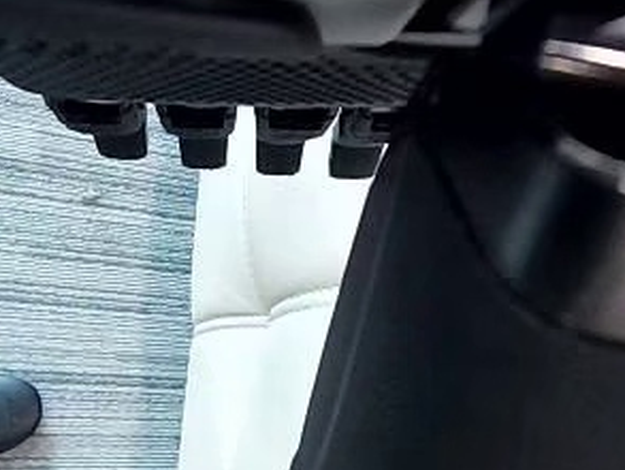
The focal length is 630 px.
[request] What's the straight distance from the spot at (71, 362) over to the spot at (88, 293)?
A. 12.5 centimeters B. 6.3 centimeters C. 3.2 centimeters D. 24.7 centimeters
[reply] B
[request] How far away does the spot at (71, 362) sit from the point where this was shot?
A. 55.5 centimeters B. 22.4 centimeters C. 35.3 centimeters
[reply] A
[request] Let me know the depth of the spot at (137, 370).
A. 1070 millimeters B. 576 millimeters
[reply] B
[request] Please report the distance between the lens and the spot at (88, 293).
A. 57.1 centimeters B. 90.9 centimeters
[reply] A
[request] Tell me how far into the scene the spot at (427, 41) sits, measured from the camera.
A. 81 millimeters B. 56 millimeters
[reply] B
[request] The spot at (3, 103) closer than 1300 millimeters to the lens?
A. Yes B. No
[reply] A
